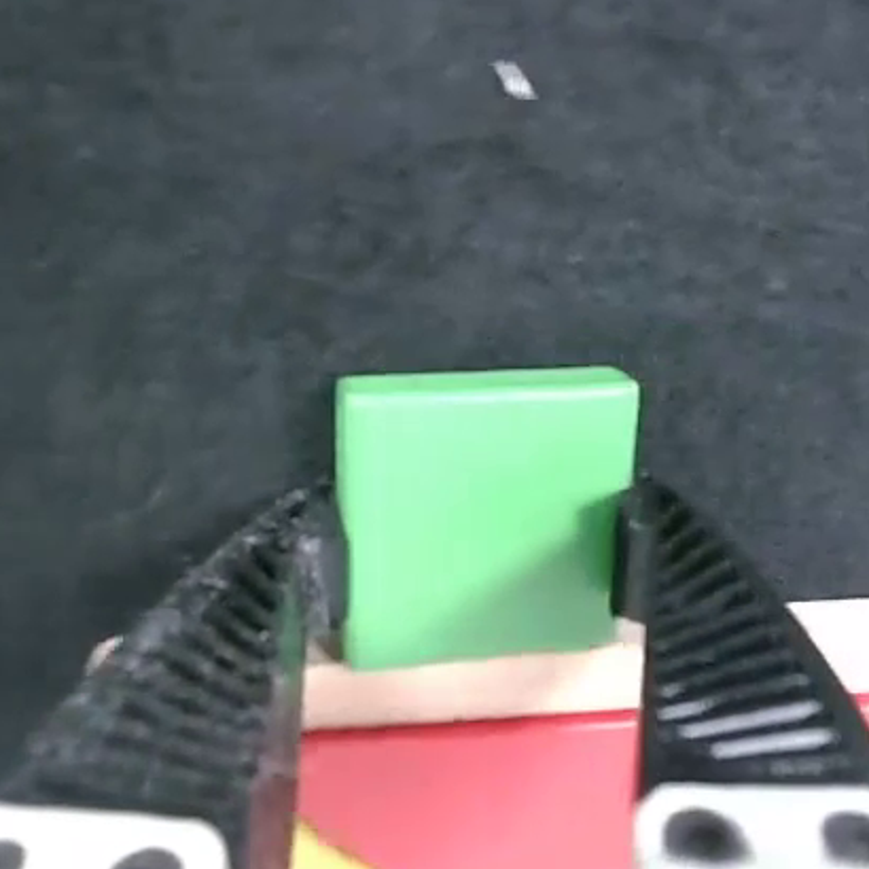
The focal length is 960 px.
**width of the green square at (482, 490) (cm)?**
3.4cm

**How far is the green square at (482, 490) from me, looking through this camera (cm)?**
11.7cm

